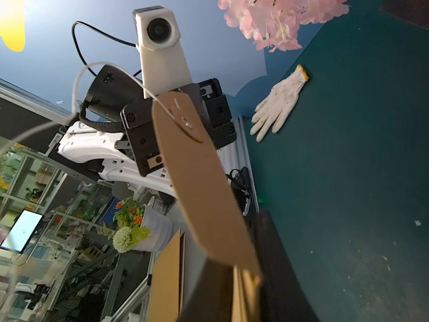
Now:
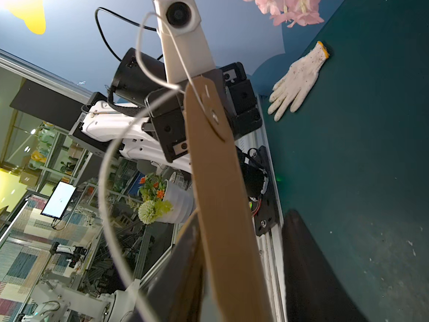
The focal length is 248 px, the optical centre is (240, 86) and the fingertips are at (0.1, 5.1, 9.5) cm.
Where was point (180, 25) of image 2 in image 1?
[160, 40]
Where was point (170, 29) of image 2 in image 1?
[150, 44]
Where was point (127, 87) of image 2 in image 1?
[101, 103]
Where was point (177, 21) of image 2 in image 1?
[157, 36]
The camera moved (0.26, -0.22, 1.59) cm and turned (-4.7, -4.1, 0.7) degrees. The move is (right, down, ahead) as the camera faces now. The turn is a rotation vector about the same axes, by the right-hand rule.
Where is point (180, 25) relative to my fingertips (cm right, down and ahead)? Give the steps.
Match in image 1: (160, 40)
Lens distortion: small
Without the rotation = (160, 40) rotated by (4.7, 4.1, -0.7) degrees = (177, 21)
Parallax in y = 21 - 25 = -4 px, too small to triangulate
Depth ≈ 21.4 cm
Right of the camera ≈ -5.1 cm
Down from the camera ≈ -4.9 cm
Offset = (right, down, depth) - fingertips = (-5.1, -4.9, 21.4) - (0.1, 5.1, 9.5) = (-5.2, -10.0, 11.9) cm
Is that point where the fingertips would close? no
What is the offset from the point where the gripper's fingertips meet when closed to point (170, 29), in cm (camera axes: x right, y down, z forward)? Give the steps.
Match in image 1: (150, 44)
Lens distortion: small
Without the rotation = (150, 44) rotated by (4.7, 4.1, -0.7) degrees = (168, 25)
Parallax in y = 25 - 29 = -4 px, too small to triangulate
Depth ≈ 21.1 cm
Right of the camera ≈ -5.9 cm
Down from the camera ≈ -4.5 cm
Offset = (right, down, depth) - fingertips = (-5.9, -4.5, 21.1) - (0.1, 5.1, 9.5) = (-6.0, -9.6, 11.6) cm
Is that point where the fingertips would close? no
